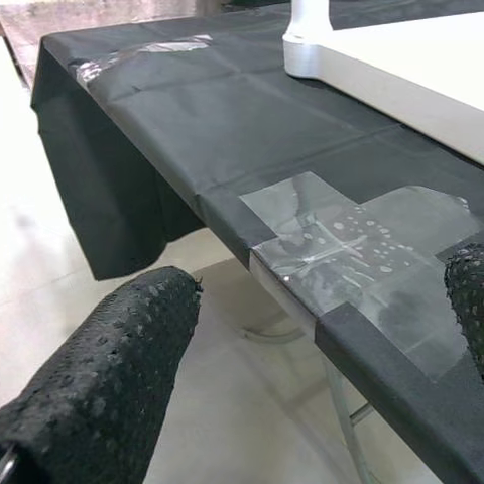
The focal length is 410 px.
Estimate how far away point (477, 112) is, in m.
0.263
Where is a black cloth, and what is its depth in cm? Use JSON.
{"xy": [86, 418], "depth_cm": 5.7}
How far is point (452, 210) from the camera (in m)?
0.232
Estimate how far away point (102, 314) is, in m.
0.075
